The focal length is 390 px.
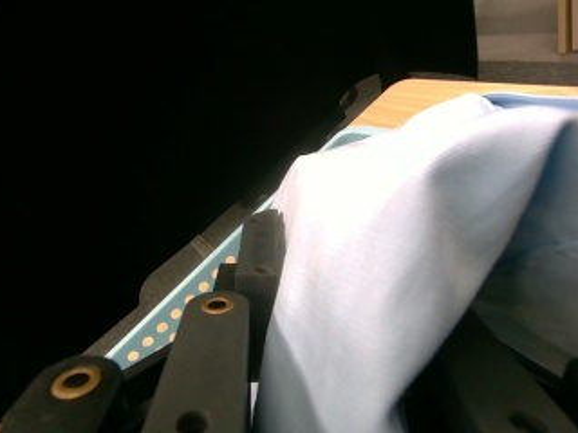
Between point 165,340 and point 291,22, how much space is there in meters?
1.303

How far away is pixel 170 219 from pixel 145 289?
321 millimetres

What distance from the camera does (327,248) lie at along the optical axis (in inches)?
2.84

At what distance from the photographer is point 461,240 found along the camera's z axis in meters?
0.065

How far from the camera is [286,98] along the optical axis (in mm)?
1455

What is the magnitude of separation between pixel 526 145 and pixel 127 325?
147.7 centimetres

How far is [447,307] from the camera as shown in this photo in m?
0.063

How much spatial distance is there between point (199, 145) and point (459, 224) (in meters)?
1.295

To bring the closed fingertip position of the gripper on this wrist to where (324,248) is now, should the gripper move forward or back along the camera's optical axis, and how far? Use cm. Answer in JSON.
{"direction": "back", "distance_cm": 3.9}

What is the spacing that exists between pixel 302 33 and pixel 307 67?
0.399 feet

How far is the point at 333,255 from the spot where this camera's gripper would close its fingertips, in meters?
0.043

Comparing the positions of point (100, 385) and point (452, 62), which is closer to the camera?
point (100, 385)

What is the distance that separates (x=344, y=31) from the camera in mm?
1512

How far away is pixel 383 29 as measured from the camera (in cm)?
137.4

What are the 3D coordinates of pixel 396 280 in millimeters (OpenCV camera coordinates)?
(17, 10, 62)

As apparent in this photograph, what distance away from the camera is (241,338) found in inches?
2.56

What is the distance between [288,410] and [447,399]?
0.089 feet

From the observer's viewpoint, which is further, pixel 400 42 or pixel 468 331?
pixel 400 42

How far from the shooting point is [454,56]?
1.359m

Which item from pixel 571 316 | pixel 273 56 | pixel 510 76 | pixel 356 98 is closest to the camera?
pixel 571 316

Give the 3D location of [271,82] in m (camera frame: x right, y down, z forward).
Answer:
(-0.062, -0.478, 1.391)

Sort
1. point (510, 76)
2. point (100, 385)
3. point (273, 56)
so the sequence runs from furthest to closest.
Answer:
point (510, 76) > point (273, 56) > point (100, 385)

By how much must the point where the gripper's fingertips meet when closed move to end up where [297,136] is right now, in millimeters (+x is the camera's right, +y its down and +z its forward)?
(27, -324, 1446)

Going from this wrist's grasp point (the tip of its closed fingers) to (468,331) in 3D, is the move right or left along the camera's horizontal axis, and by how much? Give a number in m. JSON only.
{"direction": "right", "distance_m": 0.028}

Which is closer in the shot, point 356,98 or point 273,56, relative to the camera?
point 273,56

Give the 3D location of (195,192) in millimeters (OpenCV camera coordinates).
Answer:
(-325, -85, 1353)

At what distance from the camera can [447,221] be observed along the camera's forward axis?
64 millimetres
